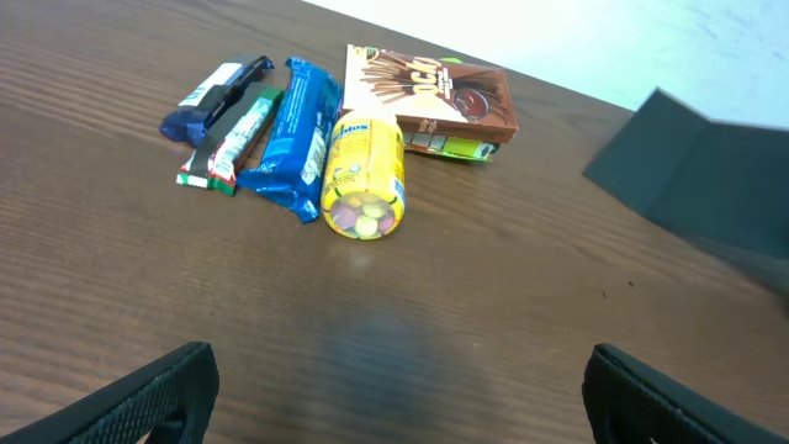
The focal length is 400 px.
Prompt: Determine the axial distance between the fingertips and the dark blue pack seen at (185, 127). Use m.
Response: 0.219

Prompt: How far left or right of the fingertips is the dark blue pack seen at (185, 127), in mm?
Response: 155 to the left

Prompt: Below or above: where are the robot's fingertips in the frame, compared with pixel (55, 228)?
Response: below

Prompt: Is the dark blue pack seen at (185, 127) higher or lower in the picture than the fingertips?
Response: higher

